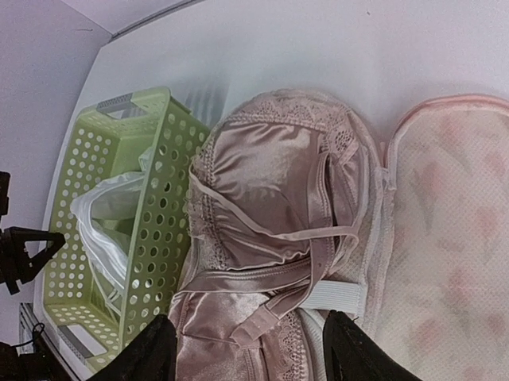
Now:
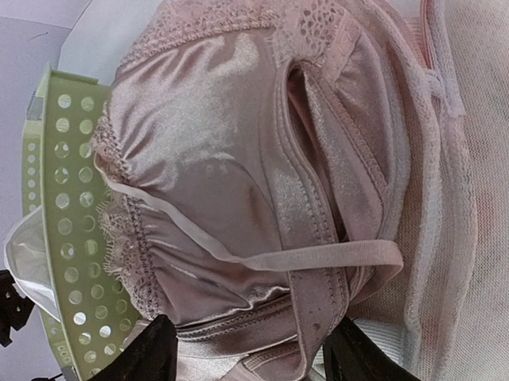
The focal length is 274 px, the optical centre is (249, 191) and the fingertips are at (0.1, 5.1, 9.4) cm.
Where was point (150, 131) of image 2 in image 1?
[235, 162]
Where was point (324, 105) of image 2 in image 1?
[334, 174]
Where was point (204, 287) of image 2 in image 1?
[256, 251]
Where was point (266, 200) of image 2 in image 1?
[296, 213]
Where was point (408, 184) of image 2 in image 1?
[365, 215]
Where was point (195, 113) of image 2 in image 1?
[264, 160]
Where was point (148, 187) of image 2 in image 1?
[223, 194]
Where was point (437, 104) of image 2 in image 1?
[384, 183]
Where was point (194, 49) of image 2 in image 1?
[276, 127]
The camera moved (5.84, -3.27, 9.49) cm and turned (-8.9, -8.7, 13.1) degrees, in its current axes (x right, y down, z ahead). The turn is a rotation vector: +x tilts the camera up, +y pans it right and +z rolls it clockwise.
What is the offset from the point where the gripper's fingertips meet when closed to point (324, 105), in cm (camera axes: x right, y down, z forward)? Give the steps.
Match in image 1: (334, 174)
Lens distortion: small
With the camera's turn undone = (334, 174) rotated by (8.9, 8.7, -13.1) degrees = (373, 103)
Shift in x = 373 - 324 = 49 px
Pixels from centre = 373 - 249 = 124 px
Depth = (focal length * move right - pixels from centre * move ahead) / shift = (274 * 5.84 - 124 * 9.49) / 49 = (1600.16 - 1176.76) / 49 = 423.4 / 49 = 8.6 cm
Right of the camera: about 2.5 cm
Down from the camera: about -2.8 cm
From the fingertips = (right, down, depth) - fingertips = (2.5, -2.8, 8.6) - (0.1, 5.1, 9.4) = (2.4, -7.9, -0.8) cm
Between the fingers? no
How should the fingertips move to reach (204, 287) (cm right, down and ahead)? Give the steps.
Match in image 1: (256, 251)
Lens distortion: small
With the camera's turn undone = (256, 251) rotated by (8.9, 8.7, -13.1) degrees = (306, 201)
Shift in x = 306 - 204 = 102 px
Pixels from centre = 306 - 249 = 57 px
Depth = (focal length * move right - pixels from centre * move ahead) / shift = (274 * 5.84 - 57 * 9.49) / 102 = (1600.16 - 540.93) / 102 = 1059.23 / 102 = 10.4 cm
Right of the camera: about -1.8 cm
Down from the camera: about 3.9 cm
From the fingertips = (right, down, depth) - fingertips = (-1.8, 3.9, 10.4) - (0.1, 5.1, 9.4) = (-1.9, -1.2, 1.0) cm
Between the fingers? maybe
